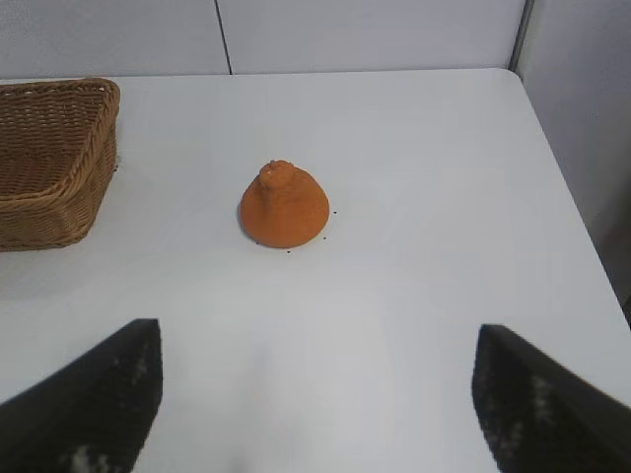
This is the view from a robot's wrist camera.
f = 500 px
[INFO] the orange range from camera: 21.4 in
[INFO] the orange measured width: 3.7 in
